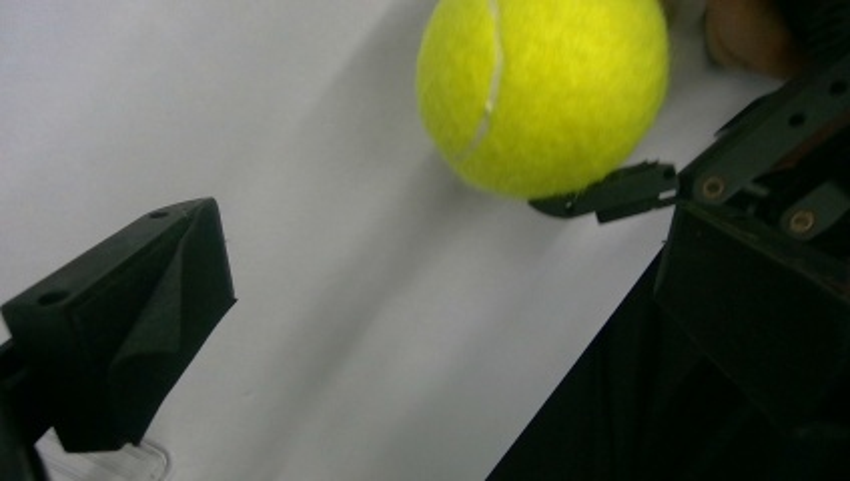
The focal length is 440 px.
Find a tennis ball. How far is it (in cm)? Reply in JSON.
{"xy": [542, 71], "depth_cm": 9.6}
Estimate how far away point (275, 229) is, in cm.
17.9
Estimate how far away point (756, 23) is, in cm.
14.8
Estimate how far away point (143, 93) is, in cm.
16.7
